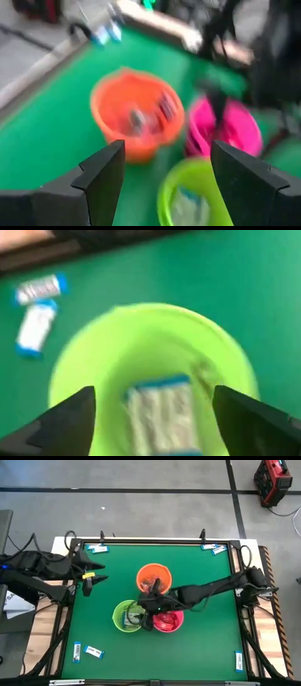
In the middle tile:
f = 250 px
> How far across, left or right, is the blue-and-white candy seen at (163, 422) from the jaws? Report lengths in centimetres. Roughly is fine.
right by 2 cm
> In this image, is the lime green bucket seen at (150, 346) less than 6.1 cm from the tips of the fingers?
Options: No | Yes
No
> Question for the scene: gripper goes 28 cm ahead in its facing direction — is the blue-and-white candy seen at (163, 422) still beyond it?
Options: Yes | No
No
> Vertical misalignment, gripper frame, to the blue-and-white candy seen at (163, 422): how much and which way?
Options: up by 10 cm | down by 10 cm
down by 10 cm
